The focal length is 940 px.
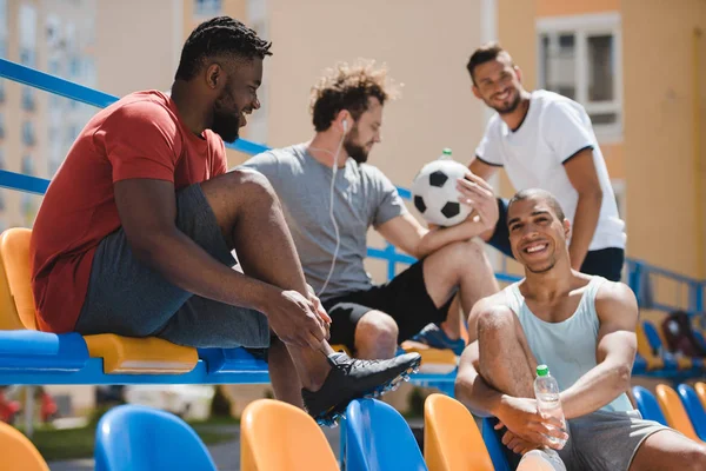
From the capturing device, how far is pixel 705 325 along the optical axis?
11.4 metres

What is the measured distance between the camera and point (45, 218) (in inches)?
88.0

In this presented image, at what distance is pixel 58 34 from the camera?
29.1 metres

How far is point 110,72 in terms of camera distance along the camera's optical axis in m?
15.7

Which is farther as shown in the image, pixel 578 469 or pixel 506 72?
pixel 506 72

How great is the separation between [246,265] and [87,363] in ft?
1.39

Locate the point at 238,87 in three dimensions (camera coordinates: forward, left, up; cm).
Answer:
(234, 29, 37)

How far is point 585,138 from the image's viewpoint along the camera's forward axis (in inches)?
143

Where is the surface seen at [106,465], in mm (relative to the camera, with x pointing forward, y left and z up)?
(1249, 328, -306)

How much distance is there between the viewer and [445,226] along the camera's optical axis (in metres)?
3.44

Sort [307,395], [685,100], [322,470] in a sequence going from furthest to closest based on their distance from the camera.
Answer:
[685,100] > [307,395] > [322,470]

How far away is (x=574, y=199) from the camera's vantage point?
3.68 m

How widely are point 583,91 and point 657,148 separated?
46.6 inches

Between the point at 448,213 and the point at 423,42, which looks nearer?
the point at 448,213

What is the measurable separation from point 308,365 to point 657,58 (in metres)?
10.5

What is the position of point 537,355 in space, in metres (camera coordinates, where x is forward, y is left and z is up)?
(2.58, -0.51, -0.33)

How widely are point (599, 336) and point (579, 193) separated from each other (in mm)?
1116

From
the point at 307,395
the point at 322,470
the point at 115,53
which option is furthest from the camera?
the point at 115,53

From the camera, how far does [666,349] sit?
32.1 ft

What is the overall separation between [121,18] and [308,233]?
13.7 m

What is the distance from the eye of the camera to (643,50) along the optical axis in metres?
11.6

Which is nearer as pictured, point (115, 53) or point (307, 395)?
point (307, 395)

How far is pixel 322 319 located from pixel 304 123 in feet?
37.2
